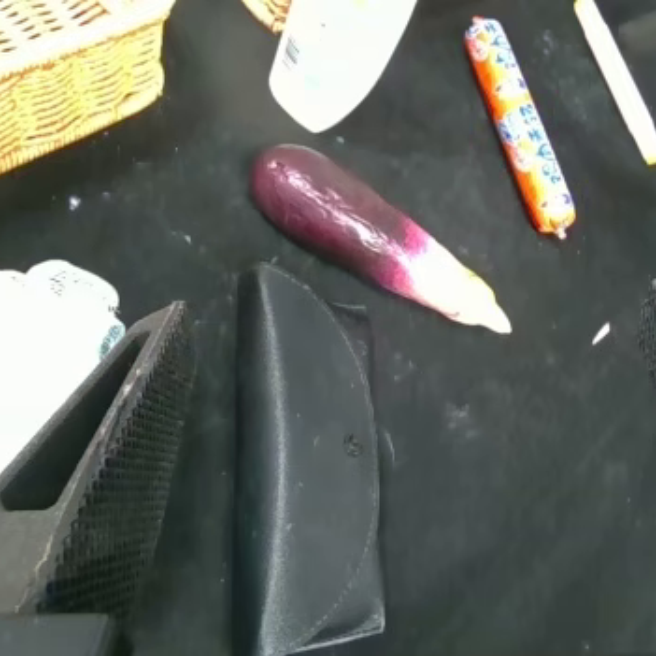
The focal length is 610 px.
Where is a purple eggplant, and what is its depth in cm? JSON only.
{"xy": [318, 204], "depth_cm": 31.4}
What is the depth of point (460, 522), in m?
0.31
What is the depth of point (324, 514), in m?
0.26
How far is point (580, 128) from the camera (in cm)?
45.8
